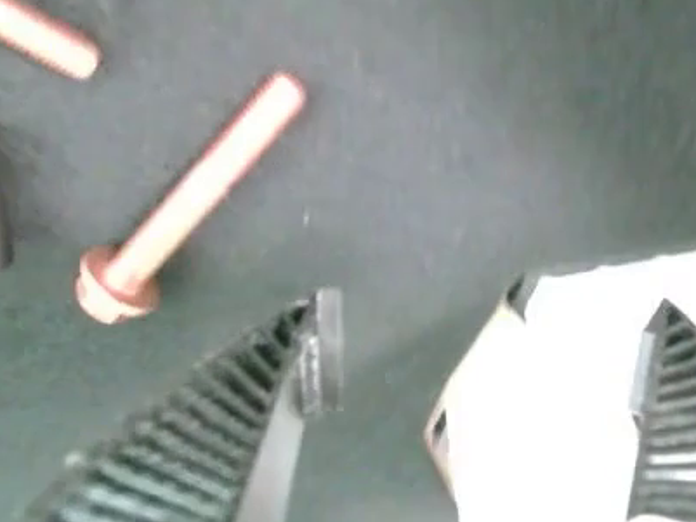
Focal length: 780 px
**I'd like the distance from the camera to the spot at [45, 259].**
19.8 cm

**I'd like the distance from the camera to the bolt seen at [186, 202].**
18.3 cm

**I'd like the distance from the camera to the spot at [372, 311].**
20.4 cm

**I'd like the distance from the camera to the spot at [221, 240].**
19.5 cm

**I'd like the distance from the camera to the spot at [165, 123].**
17.9 cm

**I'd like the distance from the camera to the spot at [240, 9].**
16.5 cm

